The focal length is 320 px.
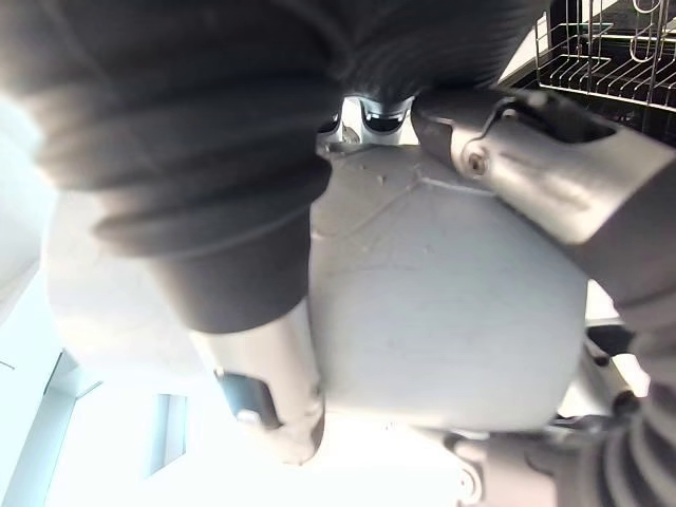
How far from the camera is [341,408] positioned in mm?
90

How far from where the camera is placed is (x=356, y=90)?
0.10m

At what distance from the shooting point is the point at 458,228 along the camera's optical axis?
88 mm

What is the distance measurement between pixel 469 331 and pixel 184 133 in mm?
76

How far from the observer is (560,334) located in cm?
7.9

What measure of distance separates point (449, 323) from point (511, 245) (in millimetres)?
27

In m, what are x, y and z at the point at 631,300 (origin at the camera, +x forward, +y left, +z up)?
(0.102, -0.098, -0.011)

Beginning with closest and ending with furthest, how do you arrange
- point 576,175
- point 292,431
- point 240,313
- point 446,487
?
point 240,313, point 292,431, point 576,175, point 446,487

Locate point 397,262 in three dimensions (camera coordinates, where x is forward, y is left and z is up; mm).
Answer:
(84, -18, 1)

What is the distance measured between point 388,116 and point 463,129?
4.1 cm

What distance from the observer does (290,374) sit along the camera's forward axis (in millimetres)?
76

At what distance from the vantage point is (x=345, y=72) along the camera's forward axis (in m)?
0.06

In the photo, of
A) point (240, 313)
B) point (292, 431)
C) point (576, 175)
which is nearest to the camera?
point (240, 313)

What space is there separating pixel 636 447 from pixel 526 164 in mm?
107

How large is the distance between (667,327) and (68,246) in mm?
171

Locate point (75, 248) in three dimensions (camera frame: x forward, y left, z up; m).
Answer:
(0.092, 0.074, 0.005)

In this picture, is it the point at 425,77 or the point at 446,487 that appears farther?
the point at 446,487

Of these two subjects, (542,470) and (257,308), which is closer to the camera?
(257,308)

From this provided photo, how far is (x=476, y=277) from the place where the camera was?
0.268ft

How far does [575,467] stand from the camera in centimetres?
12.4

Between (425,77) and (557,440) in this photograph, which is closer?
(425,77)

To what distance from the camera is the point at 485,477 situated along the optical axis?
0.501ft
